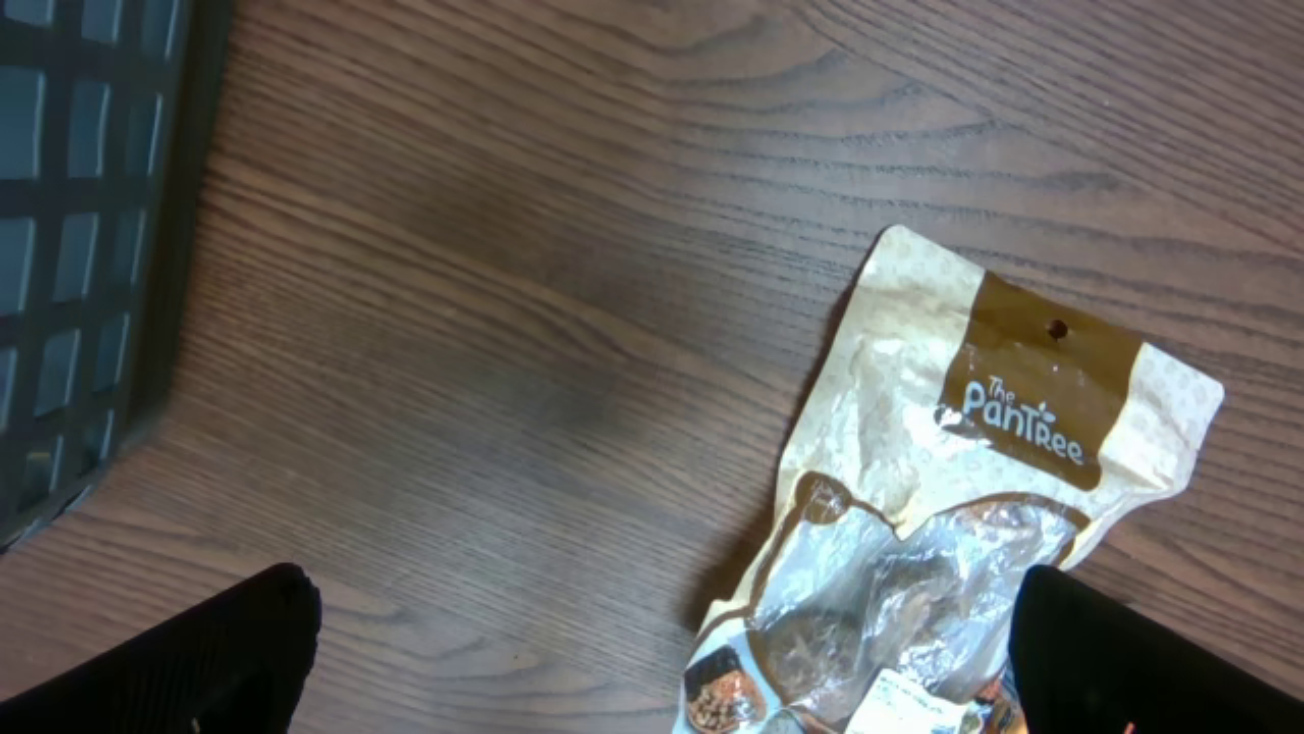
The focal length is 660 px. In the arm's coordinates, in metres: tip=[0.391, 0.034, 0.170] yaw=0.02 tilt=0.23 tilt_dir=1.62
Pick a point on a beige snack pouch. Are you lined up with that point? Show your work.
Beige snack pouch: pixel (1003, 421)
Spot straight below the gripper: (658, 355)
Offset right in the image ≈ 0.128 m
Offset up in the image ≈ -0.018 m
Image right, in the arm's axes = (cos(yaw), sin(yaw)) = (cos(0.02), sin(0.02)) = (1.000, 0.020)
Image up, in the arm's axes = (-sin(yaw), cos(yaw)) = (-0.020, 1.000)
Move = offset right * image right + offset up * image up = 0.128 * (1.000, 0.020) + (-0.018) * (-0.020, 1.000) = (0.128, -0.015) m
Target = tip + move = (0.391, 0.034) + (0.128, -0.015) = (0.519, 0.019) m
Length of the move = sqrt(0.128^2 + (-0.015)^2) = 0.129 m
Lined up (within 0.02 m)? 0.129 >= 0.02, so no
